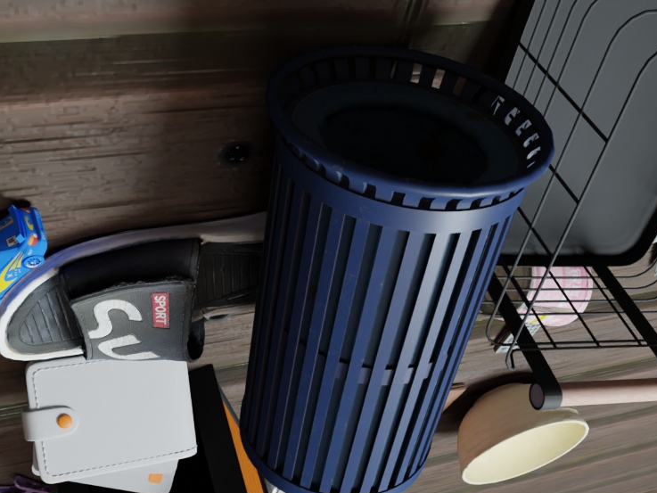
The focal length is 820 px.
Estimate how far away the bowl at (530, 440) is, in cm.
92.6
